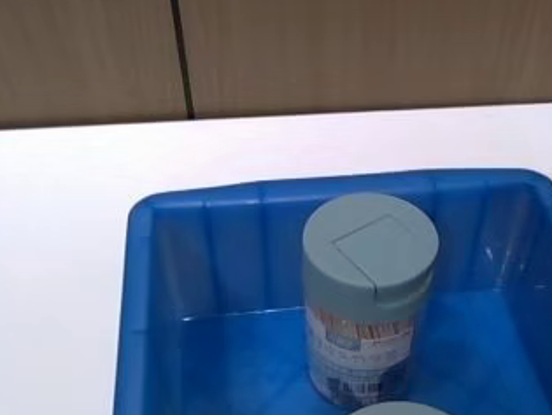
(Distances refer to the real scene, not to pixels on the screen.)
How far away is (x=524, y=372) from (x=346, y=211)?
118 millimetres

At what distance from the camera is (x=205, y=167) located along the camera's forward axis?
40.9 centimetres

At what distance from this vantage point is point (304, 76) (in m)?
0.43

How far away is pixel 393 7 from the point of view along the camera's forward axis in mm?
410

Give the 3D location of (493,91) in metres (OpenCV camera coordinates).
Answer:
(0.145, -0.077, 0.455)

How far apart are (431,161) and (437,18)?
8.7cm

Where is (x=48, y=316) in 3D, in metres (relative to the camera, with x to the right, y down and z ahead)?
(-0.105, 0.051, 0.332)

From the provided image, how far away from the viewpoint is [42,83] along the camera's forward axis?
1.364 ft

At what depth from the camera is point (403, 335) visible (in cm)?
24.7

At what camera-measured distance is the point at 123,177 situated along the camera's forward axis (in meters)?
0.40

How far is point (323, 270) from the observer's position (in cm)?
23.1

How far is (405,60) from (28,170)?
0.23m

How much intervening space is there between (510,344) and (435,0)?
0.21 m

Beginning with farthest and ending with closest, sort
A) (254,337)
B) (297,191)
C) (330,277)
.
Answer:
(254,337), (297,191), (330,277)

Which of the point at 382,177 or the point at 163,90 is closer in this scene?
the point at 382,177

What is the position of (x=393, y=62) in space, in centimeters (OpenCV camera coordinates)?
(7.4, -9.0, 43.2)

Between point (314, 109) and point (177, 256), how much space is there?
0.612 feet

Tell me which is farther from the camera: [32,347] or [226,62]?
[226,62]

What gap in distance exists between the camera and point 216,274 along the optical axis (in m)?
0.30

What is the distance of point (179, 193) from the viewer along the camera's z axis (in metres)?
0.28

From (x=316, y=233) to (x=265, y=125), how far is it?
7.98 inches

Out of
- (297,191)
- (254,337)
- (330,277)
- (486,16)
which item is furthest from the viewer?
(486,16)

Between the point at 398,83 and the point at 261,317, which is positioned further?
the point at 398,83
